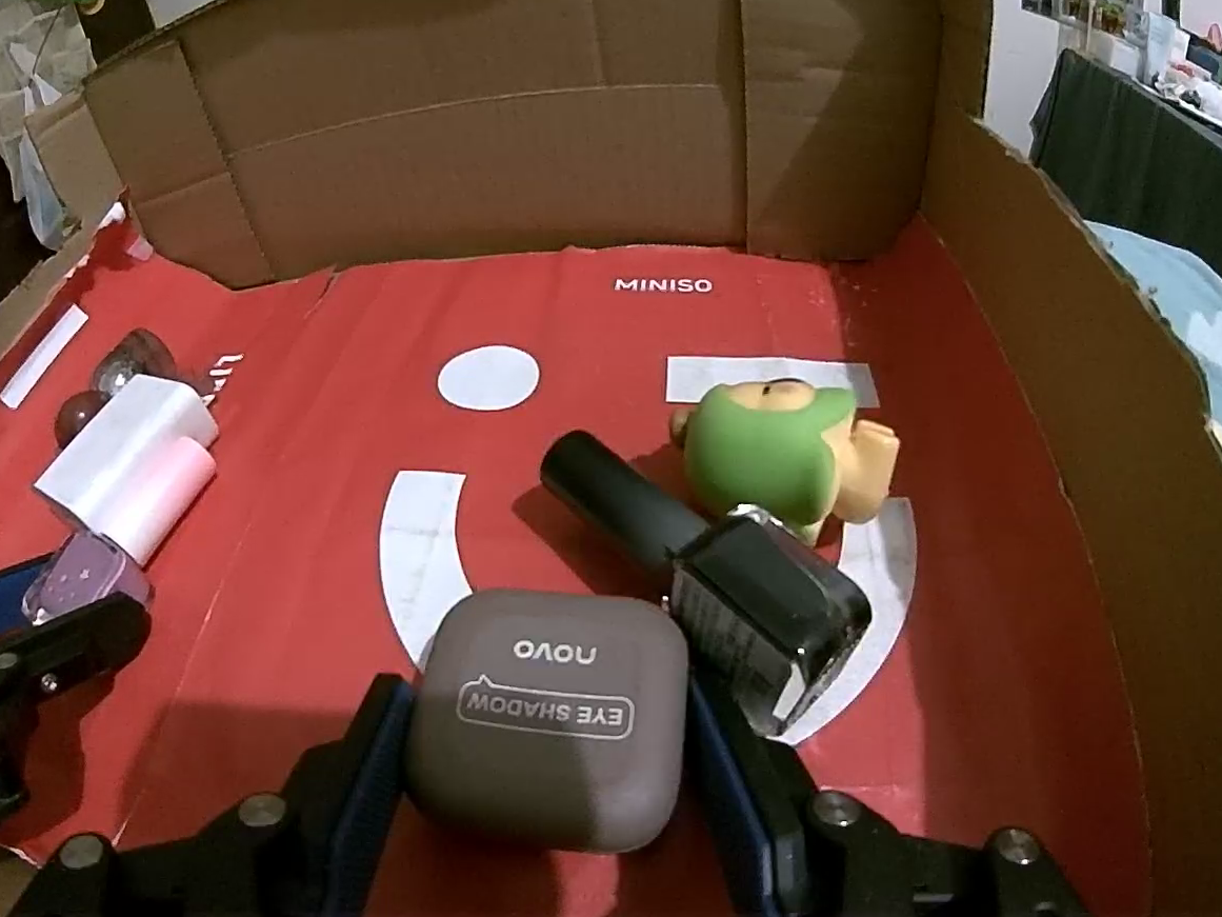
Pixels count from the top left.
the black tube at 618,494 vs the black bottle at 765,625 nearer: the black bottle
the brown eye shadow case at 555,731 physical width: 4.7 centimeters
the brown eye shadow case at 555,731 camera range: 10.3 centimeters
